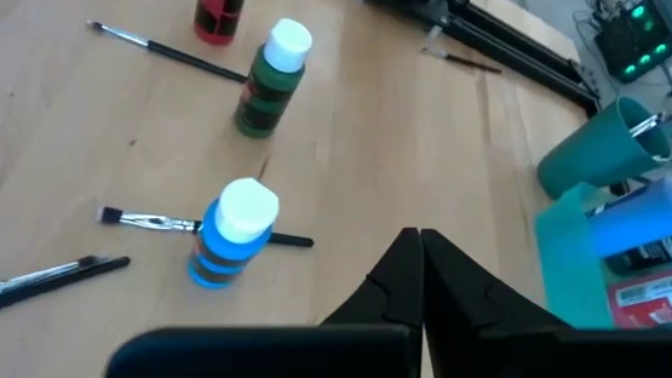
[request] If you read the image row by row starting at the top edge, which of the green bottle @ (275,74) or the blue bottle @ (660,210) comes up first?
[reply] the green bottle
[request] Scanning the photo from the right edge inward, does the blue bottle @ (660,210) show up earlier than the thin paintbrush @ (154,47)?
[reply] yes
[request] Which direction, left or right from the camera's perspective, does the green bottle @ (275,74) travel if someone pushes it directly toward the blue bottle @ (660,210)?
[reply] right
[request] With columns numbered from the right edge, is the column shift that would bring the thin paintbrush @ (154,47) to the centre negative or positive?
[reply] negative
